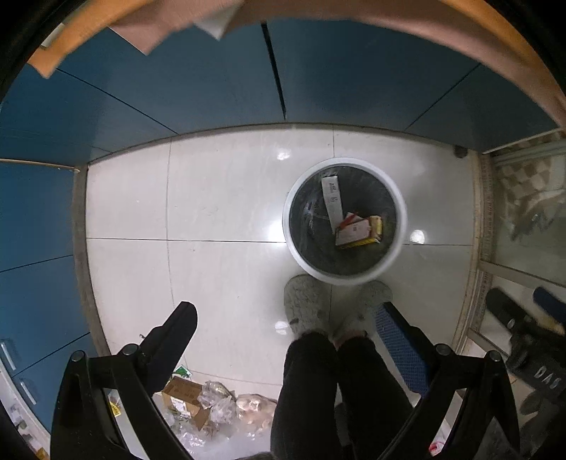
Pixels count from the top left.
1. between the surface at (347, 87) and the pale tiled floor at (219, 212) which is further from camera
The pale tiled floor at (219, 212)
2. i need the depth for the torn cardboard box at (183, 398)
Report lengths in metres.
0.654 metres
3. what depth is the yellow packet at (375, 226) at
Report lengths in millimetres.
468 millimetres
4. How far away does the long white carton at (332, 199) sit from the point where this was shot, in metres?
0.445 metres
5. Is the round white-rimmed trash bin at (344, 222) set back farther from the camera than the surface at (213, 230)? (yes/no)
No
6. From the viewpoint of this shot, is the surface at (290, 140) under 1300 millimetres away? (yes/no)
Yes
